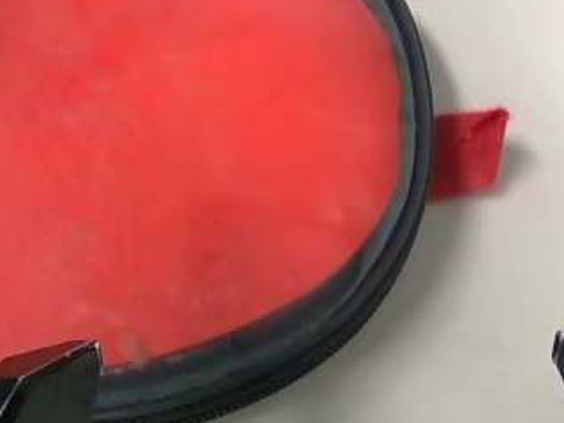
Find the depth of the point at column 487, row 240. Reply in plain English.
About 17.7 cm.
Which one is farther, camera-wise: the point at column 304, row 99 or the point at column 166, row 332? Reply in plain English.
The point at column 304, row 99 is farther.
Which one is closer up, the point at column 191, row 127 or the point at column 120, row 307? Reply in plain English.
The point at column 120, row 307 is nearer.
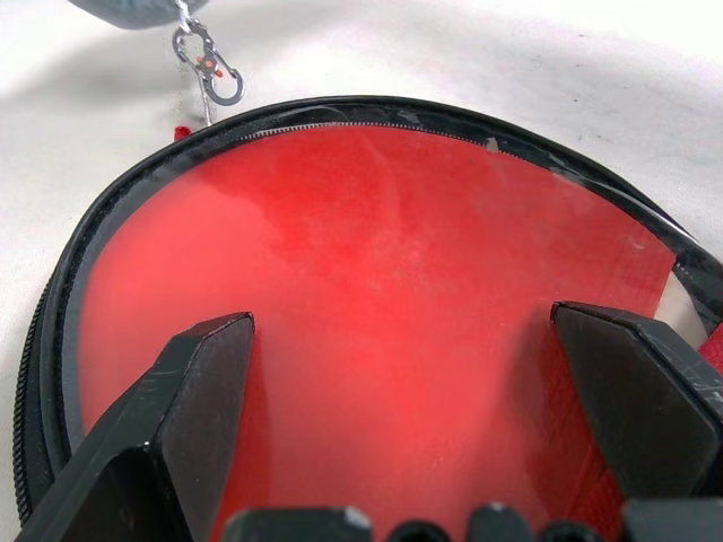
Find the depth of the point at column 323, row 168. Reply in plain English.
About 14.3 cm.
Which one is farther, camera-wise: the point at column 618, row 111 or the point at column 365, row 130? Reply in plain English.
The point at column 618, row 111 is farther.
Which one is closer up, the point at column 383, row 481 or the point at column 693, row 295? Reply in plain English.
The point at column 383, row 481 is nearer.
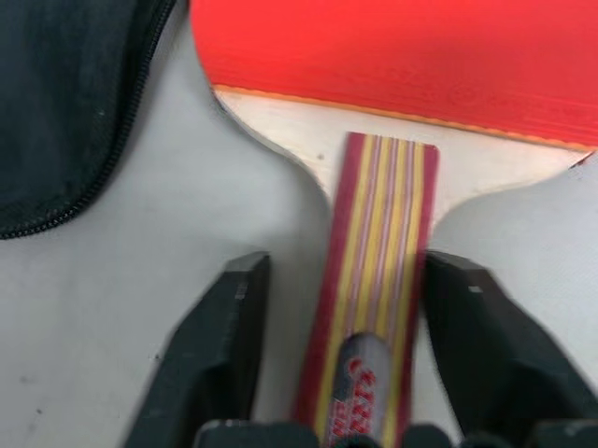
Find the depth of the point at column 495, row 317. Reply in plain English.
About 6.9 cm.
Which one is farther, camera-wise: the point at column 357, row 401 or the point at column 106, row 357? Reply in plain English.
The point at column 106, row 357 is farther.
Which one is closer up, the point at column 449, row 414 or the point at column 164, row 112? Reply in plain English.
The point at column 449, row 414 is nearer.
